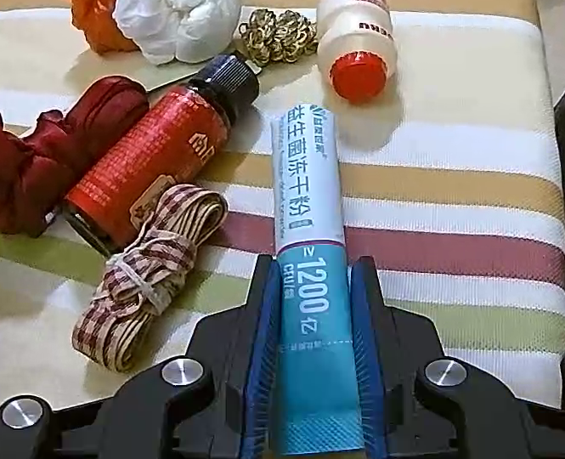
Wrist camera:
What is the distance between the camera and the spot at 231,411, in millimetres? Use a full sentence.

The spot at 231,411 sits 78 millimetres from the camera.

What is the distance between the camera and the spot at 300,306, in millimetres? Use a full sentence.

The spot at 300,306 sits 117 millimetres from the camera.

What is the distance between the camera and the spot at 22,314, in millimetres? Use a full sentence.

The spot at 22,314 sits 142 millimetres from the camera.

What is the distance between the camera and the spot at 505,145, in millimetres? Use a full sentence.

The spot at 505,145 sits 146 millimetres from the camera.

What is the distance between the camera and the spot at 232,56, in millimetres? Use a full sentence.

The spot at 232,56 sits 158 millimetres from the camera.

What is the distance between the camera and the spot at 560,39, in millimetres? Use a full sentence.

The spot at 560,39 sits 1029 millimetres from the camera.

